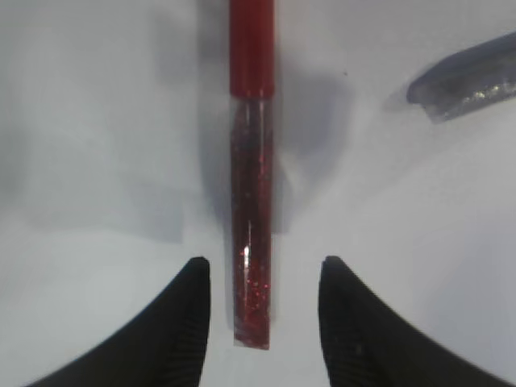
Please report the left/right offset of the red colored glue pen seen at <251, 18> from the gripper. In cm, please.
0.4 centimeters left
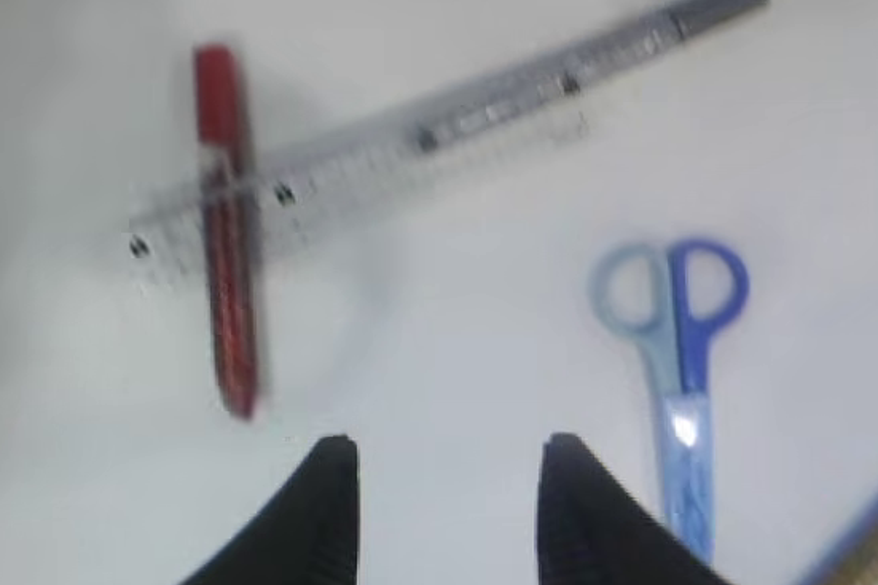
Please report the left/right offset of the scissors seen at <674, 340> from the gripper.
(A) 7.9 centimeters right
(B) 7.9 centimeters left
A
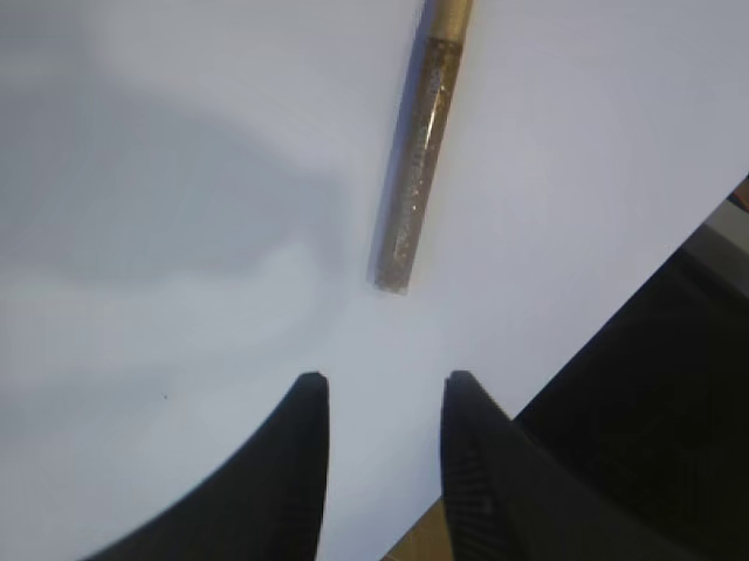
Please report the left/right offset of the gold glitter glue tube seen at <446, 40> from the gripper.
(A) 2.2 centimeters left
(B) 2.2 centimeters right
B
